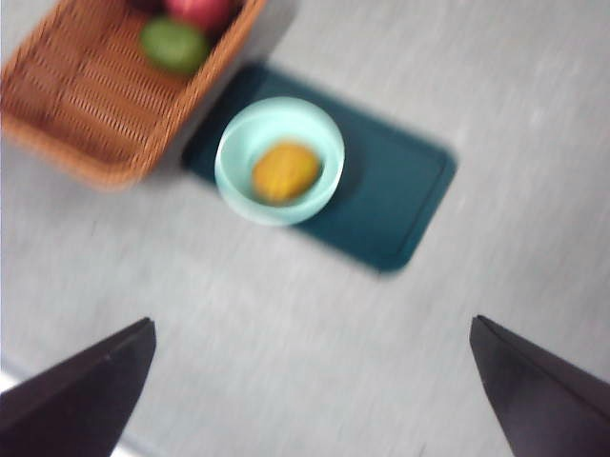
the green fruit seen at (174, 45) left-right offset relative to the gripper: 0.140 m left
the mint-green bowl seen at (270, 121) left-right offset relative to the gripper: 0.043 m left
the red apple seen at (208, 14) left-right offset relative to the gripper: 0.108 m left
jaw tips to the red apple seen at (208, 14) forward along the approach axis: 0.393 m
vertical aim offset for the red apple seen at (208, 14), gripper frame: 0.116 m up
tool-frame up/down offset to the mint-green bowl seen at (270, 121): 0.016 m up
